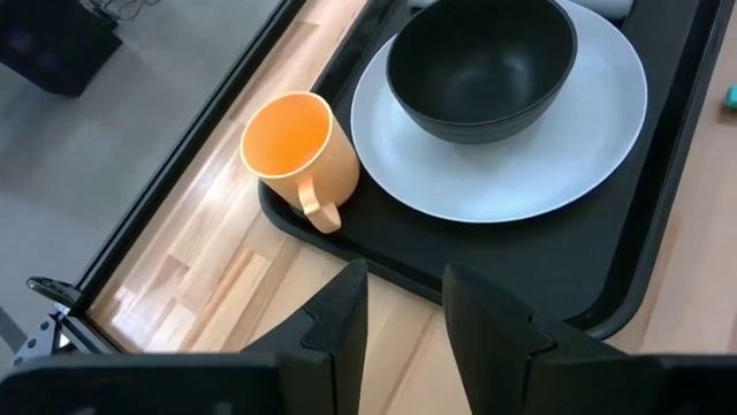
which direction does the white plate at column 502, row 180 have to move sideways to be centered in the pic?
left

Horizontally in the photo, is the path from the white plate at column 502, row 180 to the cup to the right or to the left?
left

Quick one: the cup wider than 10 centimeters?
no

